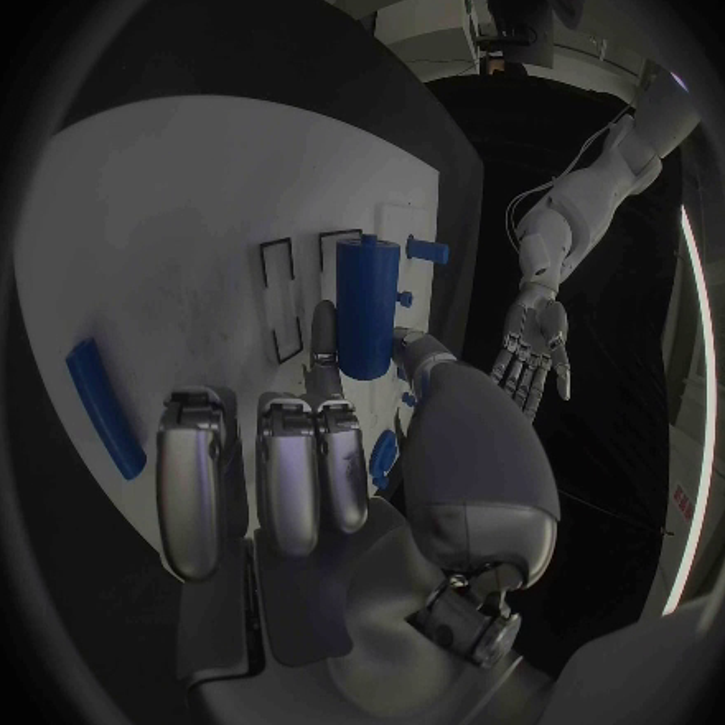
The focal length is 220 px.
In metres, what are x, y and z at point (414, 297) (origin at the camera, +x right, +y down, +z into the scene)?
(0.066, -0.066, 0.272)

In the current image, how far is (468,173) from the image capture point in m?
0.38

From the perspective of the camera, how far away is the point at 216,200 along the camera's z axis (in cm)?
8.3

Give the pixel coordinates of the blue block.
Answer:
(366,304)

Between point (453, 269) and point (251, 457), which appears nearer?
point (251, 457)

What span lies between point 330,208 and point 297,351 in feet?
0.27

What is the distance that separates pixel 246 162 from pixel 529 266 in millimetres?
364

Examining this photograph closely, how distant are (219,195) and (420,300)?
25.9 cm

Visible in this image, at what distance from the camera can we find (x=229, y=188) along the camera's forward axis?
0.09 metres

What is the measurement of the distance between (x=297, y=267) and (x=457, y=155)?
1.225ft

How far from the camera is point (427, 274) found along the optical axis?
0.973 ft

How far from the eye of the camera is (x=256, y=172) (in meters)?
0.09

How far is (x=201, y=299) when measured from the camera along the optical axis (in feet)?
0.30

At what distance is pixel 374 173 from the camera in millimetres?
164

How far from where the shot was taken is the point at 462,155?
0.33m

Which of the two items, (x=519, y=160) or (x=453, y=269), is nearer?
(x=453, y=269)

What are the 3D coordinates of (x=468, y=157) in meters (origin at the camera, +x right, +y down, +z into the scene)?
(0.220, -0.348, 0.361)

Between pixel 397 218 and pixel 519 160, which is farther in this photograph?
pixel 519 160
